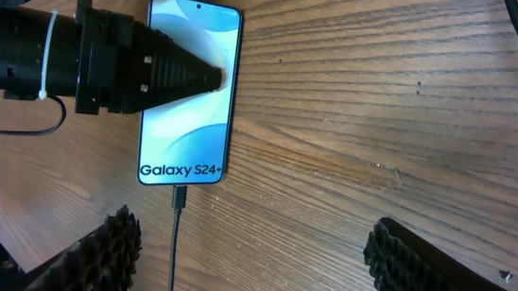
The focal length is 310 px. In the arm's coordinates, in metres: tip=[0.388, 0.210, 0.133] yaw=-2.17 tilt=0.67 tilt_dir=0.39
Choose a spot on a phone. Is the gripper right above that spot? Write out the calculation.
Phone: pixel (185, 126)
Going straight down, the gripper lands at: (375, 157)
Gap right in the image ≈ -0.150 m
Gap up in the image ≈ 0.015 m
Image right, in the arm's axes = (cos(yaw), sin(yaw)) = (cos(-2.17), sin(-2.17)) = (-0.564, -0.826)
Image up, in the arm's axes = (-sin(yaw), cos(yaw)) = (0.826, -0.564)
Move = gap right · image right + gap up · image up = -0.150 · (-0.564, -0.826) + 0.015 · (0.826, -0.564) = (0.097, 0.115) m
Target = tip + move = (0.388, 0.210) + (0.097, 0.115) = (0.485, 0.325) m
Distance to move = √(0.097² + 0.115²) = 0.150 m
Lined up (within 0.02 m)? 0.150 ≥ 0.02, so no
